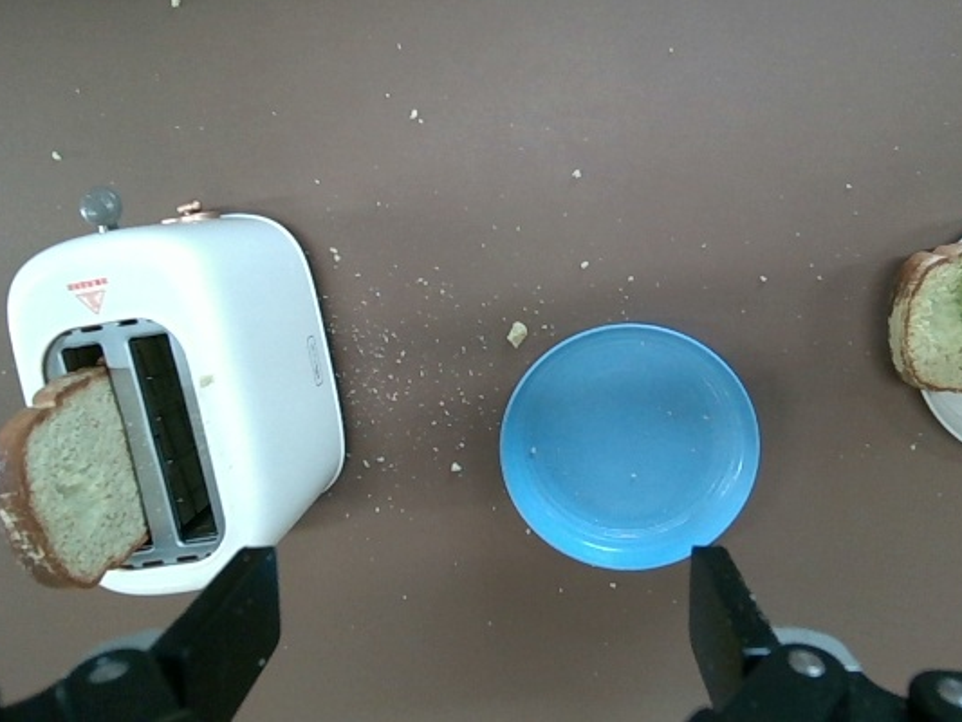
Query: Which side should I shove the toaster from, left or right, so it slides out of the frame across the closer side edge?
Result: right
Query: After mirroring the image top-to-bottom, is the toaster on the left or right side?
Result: left
